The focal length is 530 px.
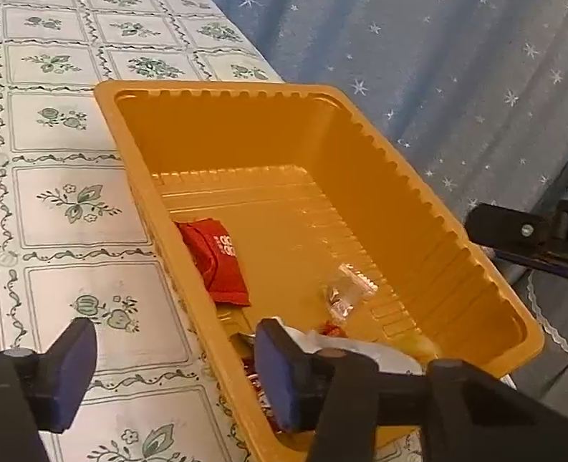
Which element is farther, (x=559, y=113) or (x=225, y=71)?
(x=559, y=113)

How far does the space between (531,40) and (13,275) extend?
1.053 metres

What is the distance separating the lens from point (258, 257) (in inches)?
14.06

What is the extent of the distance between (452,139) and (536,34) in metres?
0.304

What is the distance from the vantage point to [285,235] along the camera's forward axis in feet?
1.257

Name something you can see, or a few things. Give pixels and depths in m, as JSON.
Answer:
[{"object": "worktop", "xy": [50, 119], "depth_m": 0.363}, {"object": "gold tray", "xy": [384, 212], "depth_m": 0.392}]

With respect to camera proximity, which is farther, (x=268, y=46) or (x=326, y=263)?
(x=268, y=46)

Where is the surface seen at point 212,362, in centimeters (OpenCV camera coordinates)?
(-2.8, 5.4, 21.5)

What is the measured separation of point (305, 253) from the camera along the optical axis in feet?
1.241

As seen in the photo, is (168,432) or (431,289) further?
(431,289)

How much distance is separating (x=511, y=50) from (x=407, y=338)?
87.0cm

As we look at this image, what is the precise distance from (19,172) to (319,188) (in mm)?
232

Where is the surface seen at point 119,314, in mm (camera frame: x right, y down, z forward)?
(-89, 46, 283)

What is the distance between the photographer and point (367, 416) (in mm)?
82

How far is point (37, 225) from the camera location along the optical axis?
0.984 feet

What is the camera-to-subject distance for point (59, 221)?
12.19 inches

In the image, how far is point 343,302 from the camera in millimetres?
339

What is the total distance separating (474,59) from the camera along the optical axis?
1.011m
